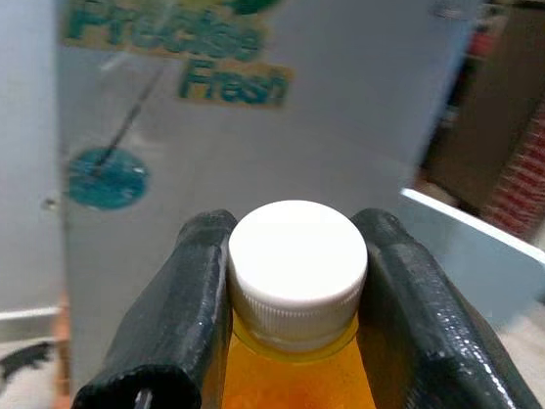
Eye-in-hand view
- What distance is there between the point at [399, 299] and the point at [123, 5]? [centimeters] Round it. Just the number.
= 30
- distance from camera to the point at [123, 5]? [centimeters] Round it. Just the number.
= 28
- Quick one: depth of the point at [239, 52]? [centimeters] Round it. Just the number.
= 33
- what depth is the point at [324, 265] at
[centimeters] Round it. Just the number.
= 7
- How much distance separates the camera from the point at [284, 351]? [centimeters] Round it. Just the number.
= 7
